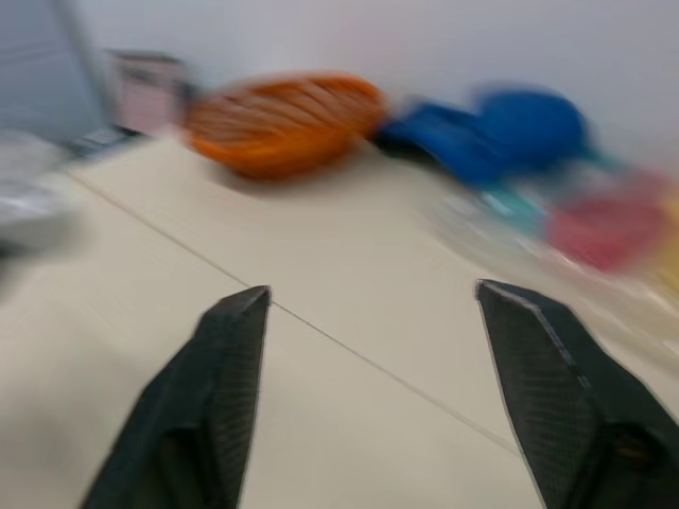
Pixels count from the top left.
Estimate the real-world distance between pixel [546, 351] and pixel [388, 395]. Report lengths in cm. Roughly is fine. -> 23 centimetres
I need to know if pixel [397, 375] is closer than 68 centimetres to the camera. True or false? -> true
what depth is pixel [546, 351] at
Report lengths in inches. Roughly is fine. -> 3 inches
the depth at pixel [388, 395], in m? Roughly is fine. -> 0.28 metres
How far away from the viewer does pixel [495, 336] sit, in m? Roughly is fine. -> 0.09 metres
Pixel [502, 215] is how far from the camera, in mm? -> 454 millimetres
